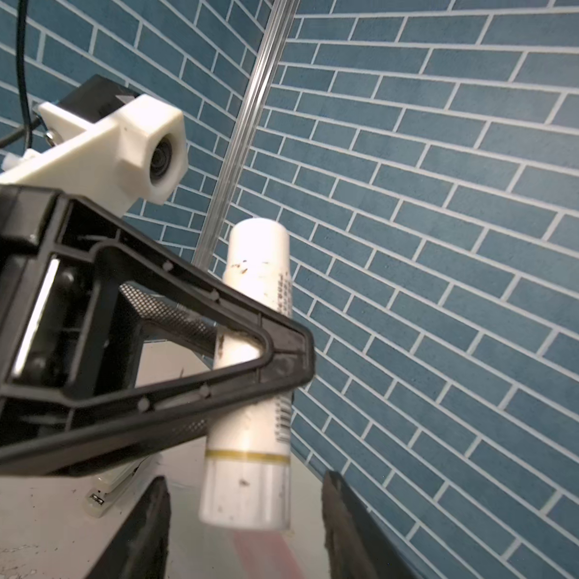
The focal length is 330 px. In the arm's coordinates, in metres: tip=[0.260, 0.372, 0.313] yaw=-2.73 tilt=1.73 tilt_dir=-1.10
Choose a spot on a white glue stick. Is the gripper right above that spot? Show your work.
White glue stick: pixel (248, 451)
Where the gripper would land: (237, 490)
Gap right in the image ≈ -0.003 m
Gap up in the image ≈ -0.005 m (as if seen from straight overhead; perspective puts the point's pixel above the landing spot)
Image right, in the arm's axes = (cos(yaw), sin(yaw)) = (cos(-2.73), sin(-2.73)) = (-0.916, -0.400)
Image up, in the arm's axes = (-sin(yaw), cos(yaw)) = (0.400, -0.916)
Move = gap right × image right + gap up × image up = -0.003 × (-0.916, -0.400) + (-0.005) × (0.400, -0.916) = (0.001, 0.006) m
New position = tip + move = (0.260, 0.372) + (0.001, 0.006) = (0.261, 0.378) m
Distance to move = √(0.001² + 0.006²) = 0.006 m
Lined up (within 0.02 m)? 0.006 < 0.02, so yes
